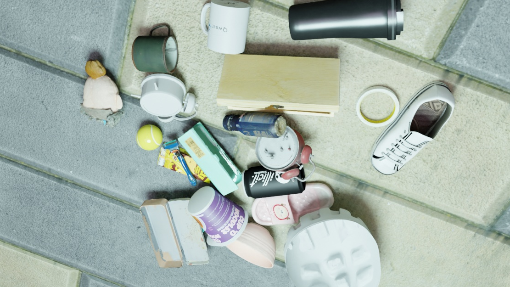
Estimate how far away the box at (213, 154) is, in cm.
103.2
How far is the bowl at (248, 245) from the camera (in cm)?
112.8
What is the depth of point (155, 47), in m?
0.916
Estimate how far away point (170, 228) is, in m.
1.119
